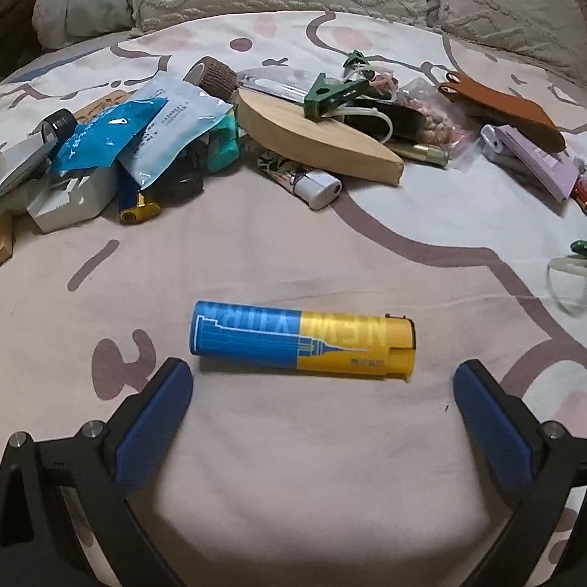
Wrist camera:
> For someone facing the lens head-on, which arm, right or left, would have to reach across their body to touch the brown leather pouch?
right
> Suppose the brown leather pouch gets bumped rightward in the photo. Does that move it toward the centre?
no
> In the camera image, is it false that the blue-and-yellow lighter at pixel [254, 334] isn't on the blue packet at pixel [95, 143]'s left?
no
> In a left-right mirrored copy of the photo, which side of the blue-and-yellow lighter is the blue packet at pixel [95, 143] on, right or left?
right
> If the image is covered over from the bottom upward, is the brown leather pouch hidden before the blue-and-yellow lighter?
no
